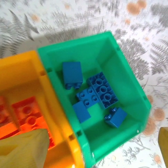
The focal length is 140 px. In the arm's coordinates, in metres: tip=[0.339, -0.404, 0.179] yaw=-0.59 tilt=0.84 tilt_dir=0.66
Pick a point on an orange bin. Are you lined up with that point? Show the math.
Orange bin: at (19, 80)
Where the gripper would land, going straight down: (82, 133)
Error right in the picture ~ -0.092 m
Error up in the picture ~ 0.080 m
Picture right, in the arm's axes = (cos(yaw), sin(yaw)) = (cos(-0.59), sin(-0.59)) = (0.831, -0.556)
Picture up, in the arm's axes = (-sin(yaw), cos(yaw)) = (0.556, 0.831)
Move = error right * picture right + error up * picture up = -0.092 * (0.831, -0.556) + 0.080 * (0.556, 0.831) = (-0.032, 0.118) m
New position = tip + move = (0.339, -0.404) + (-0.032, 0.118) = (0.307, -0.286) m
Length of the move = sqrt((-0.032)**2 + 0.118**2) = 0.122 m
Lined up (within 0.02 m)? 0.122 >= 0.02, so no
